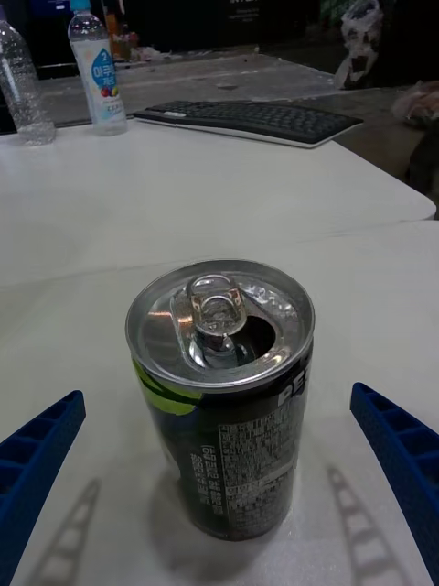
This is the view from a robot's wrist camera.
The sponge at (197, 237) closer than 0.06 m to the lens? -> No sponge in view, so I can't say.
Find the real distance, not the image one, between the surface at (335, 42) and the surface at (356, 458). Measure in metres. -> 5.772 m
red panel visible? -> No
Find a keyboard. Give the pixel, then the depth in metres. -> (248, 119), 0.597 m
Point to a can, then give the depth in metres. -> (224, 413), 0.087 m
